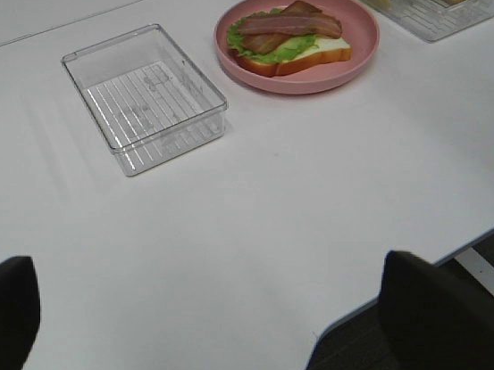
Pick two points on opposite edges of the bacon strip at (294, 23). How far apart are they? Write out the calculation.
Actual span ~ 12.6 cm
Edge pixels: (243, 22), (340, 25)
Span in pixels = sqrt((340 - 243)**2 + (25 - 22)**2) = 97 px
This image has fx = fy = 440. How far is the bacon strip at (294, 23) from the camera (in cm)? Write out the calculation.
Distance = focal length * actual span / span in pixels = 440 * 12.6 / 97 = 57.2 cm
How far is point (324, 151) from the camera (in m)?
0.474
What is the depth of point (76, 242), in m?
0.423
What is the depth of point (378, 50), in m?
0.581
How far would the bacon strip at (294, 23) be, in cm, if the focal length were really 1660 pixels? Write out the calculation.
Distance = focal length * actual span / span in pixels = 1660 * 12.6 / 97 = 215.6 cm
